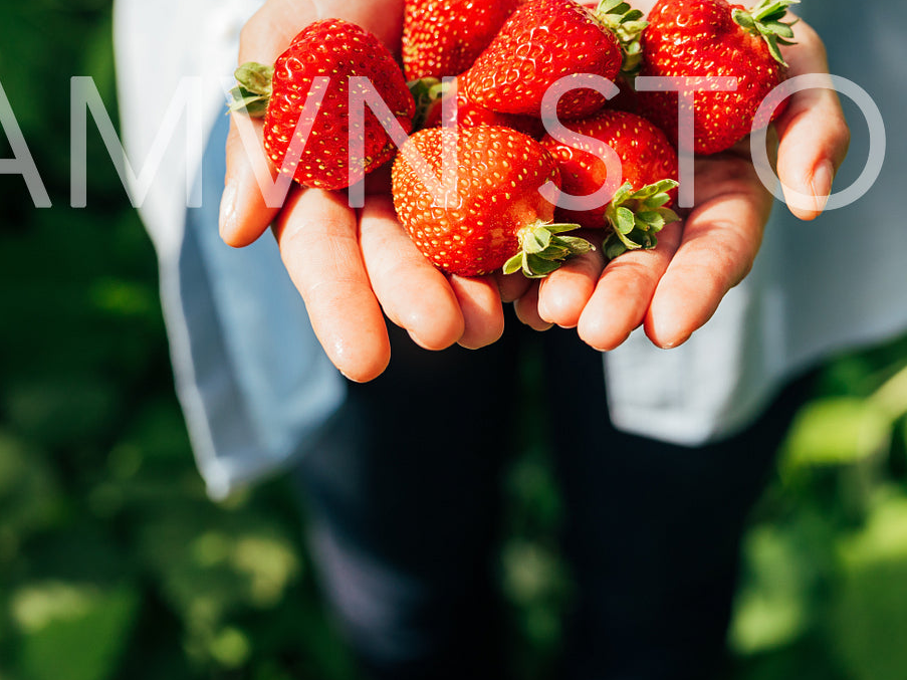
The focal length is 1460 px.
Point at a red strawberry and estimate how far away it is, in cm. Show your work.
Pixel: (481, 202)
Edge pixels: (396, 156), (588, 251)
Size in pixels = sqrt((588 - 396)**2 + (251 - 156)**2) = 214 px
Actual size ~ 5.7 cm
Distance = focal length * actual size / size in pixels = 1460 * 5.7 / 214 = 38.9 cm
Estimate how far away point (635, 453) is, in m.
0.564
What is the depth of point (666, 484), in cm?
56.7
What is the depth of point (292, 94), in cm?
38.4
